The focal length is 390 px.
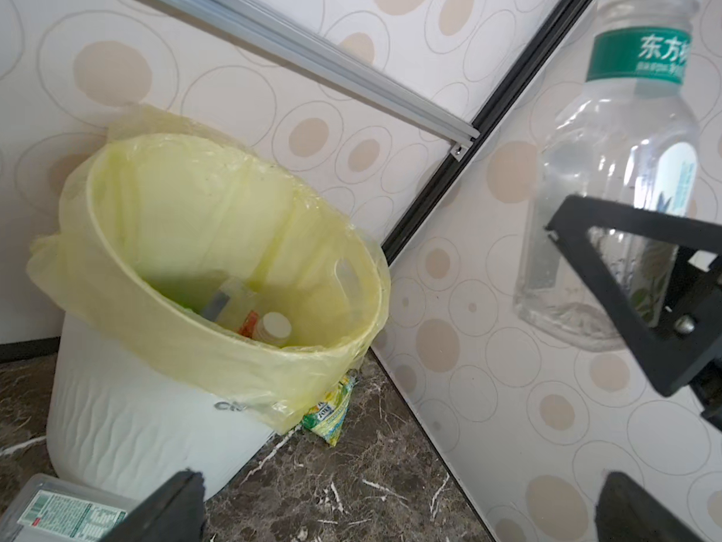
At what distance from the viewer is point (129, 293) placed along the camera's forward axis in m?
0.266

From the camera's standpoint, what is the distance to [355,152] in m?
0.608

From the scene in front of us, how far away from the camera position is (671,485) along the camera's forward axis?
0.542 m

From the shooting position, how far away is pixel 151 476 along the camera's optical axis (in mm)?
377

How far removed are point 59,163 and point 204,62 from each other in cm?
16.4

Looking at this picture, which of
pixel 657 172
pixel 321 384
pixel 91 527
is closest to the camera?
pixel 657 172

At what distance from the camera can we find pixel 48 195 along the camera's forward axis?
1.393ft

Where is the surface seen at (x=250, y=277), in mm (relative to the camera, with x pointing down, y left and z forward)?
(8, 143, 541)

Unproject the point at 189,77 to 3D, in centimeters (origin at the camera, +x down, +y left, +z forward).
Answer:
(-17.9, 16.6, 40.7)

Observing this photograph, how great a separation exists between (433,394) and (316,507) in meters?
0.349

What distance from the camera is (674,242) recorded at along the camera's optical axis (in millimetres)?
138

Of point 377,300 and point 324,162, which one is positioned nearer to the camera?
point 377,300

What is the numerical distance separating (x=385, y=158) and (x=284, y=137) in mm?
196

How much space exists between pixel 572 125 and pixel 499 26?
50.3 centimetres

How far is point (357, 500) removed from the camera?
1.898 feet

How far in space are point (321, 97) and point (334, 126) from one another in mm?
53

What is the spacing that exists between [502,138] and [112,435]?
2.244 feet

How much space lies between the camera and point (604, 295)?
155 mm

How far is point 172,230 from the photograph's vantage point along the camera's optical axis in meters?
0.467

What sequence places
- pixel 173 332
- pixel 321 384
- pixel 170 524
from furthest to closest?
pixel 321 384
pixel 173 332
pixel 170 524

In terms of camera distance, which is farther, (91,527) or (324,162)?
(324,162)

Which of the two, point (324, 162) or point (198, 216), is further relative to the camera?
point (324, 162)

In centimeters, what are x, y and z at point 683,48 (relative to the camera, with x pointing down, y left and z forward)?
(-8.7, -13.5, 15.1)
